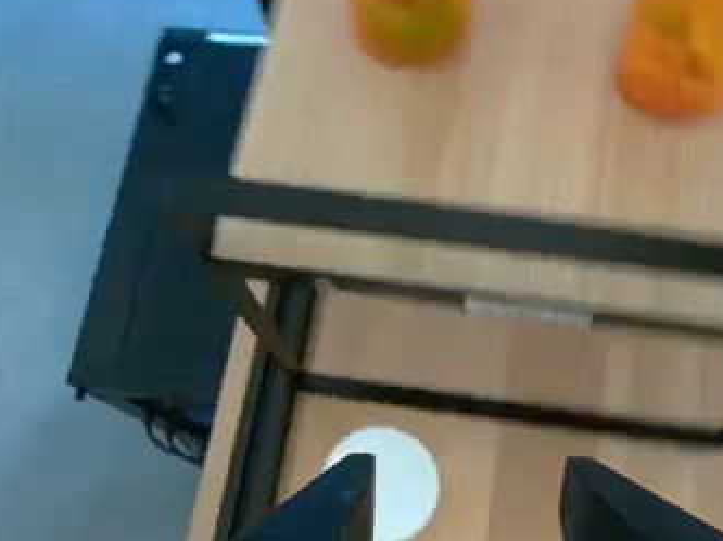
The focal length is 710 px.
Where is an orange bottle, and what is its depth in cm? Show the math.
Location: (398, 38)
Endpoints: (352, 17), (470, 17)
Size in the image = 470 - 352 = 118 px
Actual size: about 3.7 cm
Distance from the camera = focal length * actual size / size in the image = 710 * 3.7 / 118 = 22.3 cm
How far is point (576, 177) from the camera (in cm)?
21.6
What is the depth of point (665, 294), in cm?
18.5
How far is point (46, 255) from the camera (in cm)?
125.7
